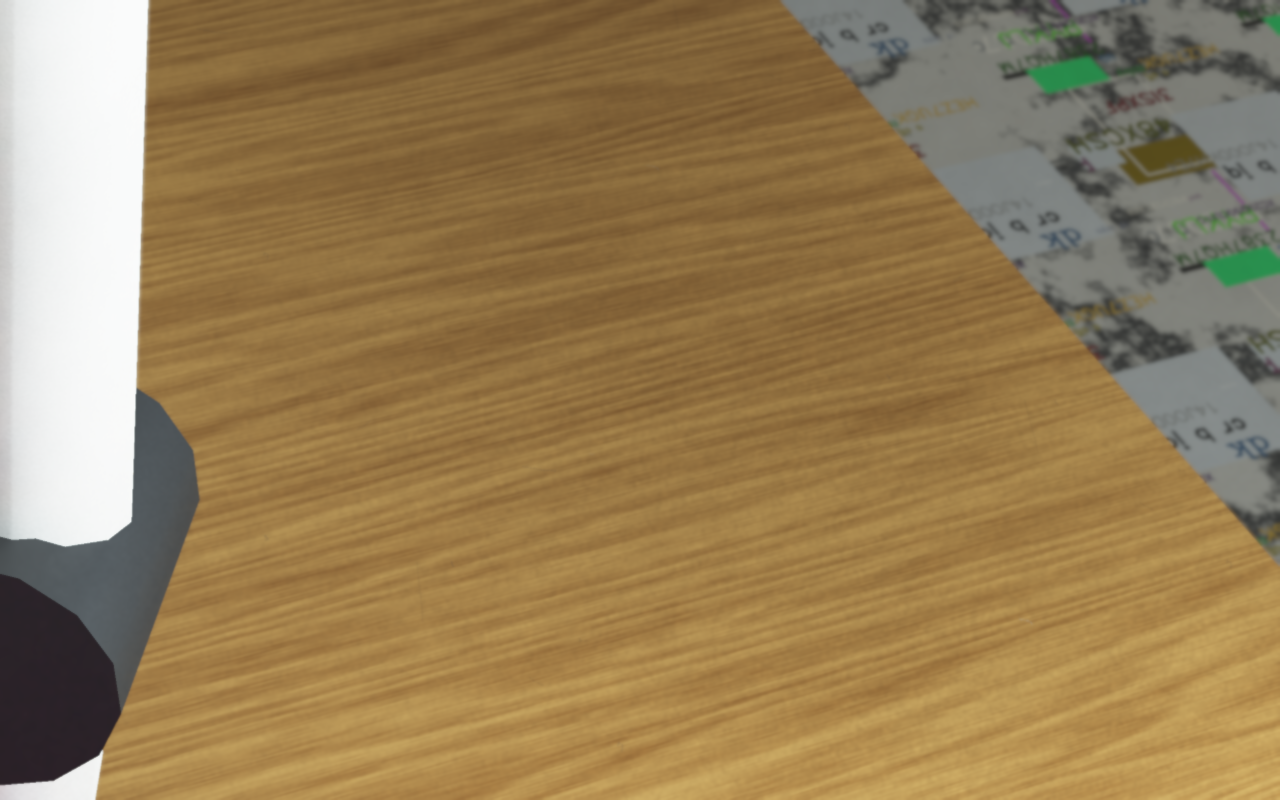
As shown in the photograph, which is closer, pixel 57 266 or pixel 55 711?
pixel 57 266

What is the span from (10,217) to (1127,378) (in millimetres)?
1793

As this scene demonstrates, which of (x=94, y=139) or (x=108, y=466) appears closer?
(x=94, y=139)

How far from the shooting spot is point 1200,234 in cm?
269.6

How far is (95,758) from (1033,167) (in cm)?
181.3

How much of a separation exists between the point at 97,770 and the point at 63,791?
0.049 feet

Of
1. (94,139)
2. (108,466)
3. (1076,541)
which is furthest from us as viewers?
(1076,541)

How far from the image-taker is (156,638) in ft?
3.908

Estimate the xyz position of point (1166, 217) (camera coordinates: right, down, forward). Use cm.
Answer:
(33.3, -11.5, 270.2)

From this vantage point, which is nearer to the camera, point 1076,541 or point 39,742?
point 39,742

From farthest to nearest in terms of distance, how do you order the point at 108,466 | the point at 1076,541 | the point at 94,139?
1. the point at 1076,541
2. the point at 108,466
3. the point at 94,139

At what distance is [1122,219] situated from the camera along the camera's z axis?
2.691 metres

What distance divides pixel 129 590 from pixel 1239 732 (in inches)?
17.78

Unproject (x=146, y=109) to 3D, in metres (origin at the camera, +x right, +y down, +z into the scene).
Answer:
(-0.158, -0.093, 1.364)

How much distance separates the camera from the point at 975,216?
2.664 metres

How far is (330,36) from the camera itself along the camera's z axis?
1.412 m

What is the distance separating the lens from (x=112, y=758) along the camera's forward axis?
1.154 meters

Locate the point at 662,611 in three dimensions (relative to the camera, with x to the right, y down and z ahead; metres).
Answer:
(0.007, 0.061, 1.239)

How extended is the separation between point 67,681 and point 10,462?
5.2 cm

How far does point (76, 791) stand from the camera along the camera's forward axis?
950 millimetres

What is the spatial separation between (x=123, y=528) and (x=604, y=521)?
37.0 centimetres

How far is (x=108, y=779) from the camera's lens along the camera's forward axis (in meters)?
1.148

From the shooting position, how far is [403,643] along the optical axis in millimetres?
1209
